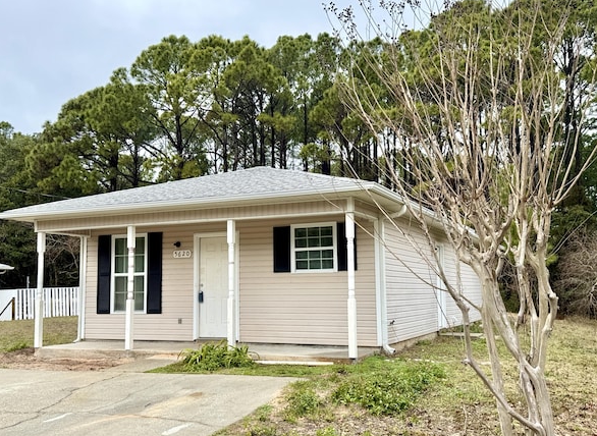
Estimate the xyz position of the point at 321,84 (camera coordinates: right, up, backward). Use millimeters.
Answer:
(952, 5566, -22107)

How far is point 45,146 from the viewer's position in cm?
2352

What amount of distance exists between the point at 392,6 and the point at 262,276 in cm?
696

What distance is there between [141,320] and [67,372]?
2.55 m

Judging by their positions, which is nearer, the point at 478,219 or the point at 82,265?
the point at 478,219

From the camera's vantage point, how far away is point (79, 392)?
21.7ft

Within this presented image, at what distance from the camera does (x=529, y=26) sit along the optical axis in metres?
2.91

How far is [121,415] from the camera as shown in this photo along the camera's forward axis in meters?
5.49

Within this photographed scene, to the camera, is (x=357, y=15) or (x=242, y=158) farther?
(x=242, y=158)

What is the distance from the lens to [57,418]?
5.48m

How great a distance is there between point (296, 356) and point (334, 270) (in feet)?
5.55

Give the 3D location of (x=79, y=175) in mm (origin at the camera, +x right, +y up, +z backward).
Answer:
(-9314, 1803, -22749)

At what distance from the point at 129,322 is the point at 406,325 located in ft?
16.6

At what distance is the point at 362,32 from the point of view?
137 inches

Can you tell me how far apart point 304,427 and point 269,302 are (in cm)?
491

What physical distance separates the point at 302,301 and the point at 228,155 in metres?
15.6

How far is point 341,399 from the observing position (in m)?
5.53

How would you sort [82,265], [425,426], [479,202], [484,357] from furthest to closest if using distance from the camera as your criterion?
[82,265], [484,357], [425,426], [479,202]

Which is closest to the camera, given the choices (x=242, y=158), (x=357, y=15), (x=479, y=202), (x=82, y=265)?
(x=479, y=202)

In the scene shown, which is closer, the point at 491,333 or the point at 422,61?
the point at 491,333

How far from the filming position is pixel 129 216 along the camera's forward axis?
9701mm

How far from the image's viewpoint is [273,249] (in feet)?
31.8

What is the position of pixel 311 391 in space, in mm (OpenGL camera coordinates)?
(140, -1905, -5878)
